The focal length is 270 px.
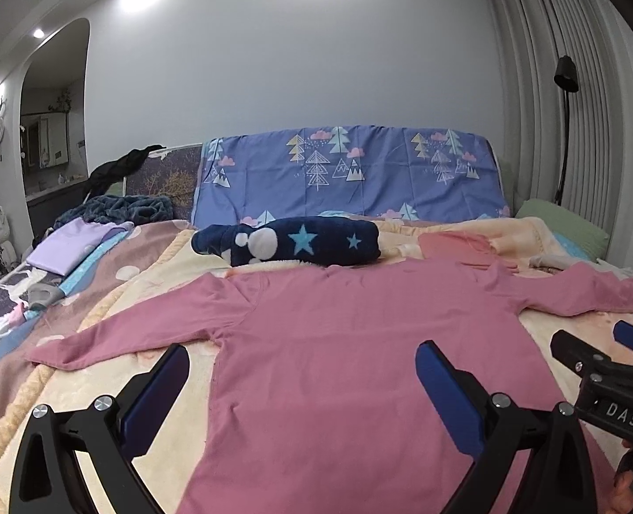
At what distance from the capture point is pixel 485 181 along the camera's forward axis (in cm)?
109.9

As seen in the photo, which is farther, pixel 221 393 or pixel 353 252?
pixel 353 252

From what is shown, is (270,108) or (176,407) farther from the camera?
(270,108)

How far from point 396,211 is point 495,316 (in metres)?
0.847

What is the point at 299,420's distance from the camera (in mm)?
202

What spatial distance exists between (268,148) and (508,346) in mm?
1161

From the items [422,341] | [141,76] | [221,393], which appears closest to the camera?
[221,393]

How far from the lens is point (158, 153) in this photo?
1.143m

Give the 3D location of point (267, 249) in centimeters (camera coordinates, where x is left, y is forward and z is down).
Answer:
(9.2, 50.3, -1.5)

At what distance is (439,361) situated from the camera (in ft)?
0.305

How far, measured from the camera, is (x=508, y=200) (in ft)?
3.809

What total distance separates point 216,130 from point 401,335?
1.332 m

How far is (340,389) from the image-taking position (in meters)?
0.234

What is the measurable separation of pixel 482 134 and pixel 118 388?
1.814 meters

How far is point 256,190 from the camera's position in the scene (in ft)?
3.691

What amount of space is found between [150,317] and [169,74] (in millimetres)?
1494

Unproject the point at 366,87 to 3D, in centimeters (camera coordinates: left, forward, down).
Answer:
(-26.4, 116.7, -86.4)

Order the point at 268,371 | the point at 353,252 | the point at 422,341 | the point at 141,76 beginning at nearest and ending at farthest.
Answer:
the point at 268,371 → the point at 422,341 → the point at 353,252 → the point at 141,76

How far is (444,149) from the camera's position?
3.727 ft

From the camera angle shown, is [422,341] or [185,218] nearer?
[422,341]

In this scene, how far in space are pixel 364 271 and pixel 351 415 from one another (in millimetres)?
284

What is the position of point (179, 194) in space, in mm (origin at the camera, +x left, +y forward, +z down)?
(639, 1130, -302)

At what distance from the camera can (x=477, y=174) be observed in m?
1.107
